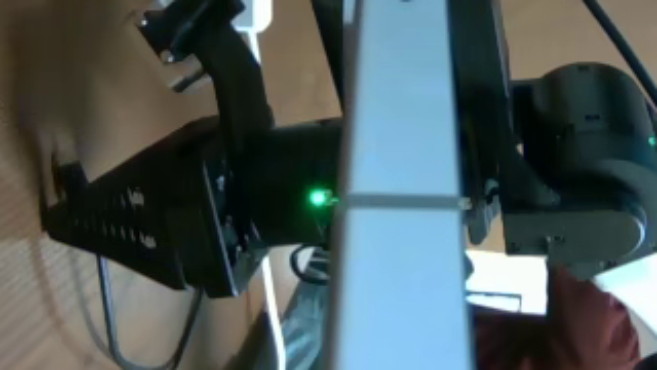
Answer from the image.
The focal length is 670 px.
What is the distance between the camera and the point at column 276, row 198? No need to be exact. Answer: The depth at the point at column 276, row 198 is 11 inches.
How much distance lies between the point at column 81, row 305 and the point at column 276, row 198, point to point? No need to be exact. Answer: The Euclidean distance from the point at column 81, row 305 to the point at column 276, row 198 measures 6 inches.
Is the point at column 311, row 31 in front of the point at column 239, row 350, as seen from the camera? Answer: no
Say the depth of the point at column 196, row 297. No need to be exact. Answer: Relative to the camera, the point at column 196, row 297 sits at a depth of 22 inches.
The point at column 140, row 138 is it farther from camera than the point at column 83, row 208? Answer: yes
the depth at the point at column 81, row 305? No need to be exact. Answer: In camera coordinates, the point at column 81, row 305 has a depth of 15 inches.
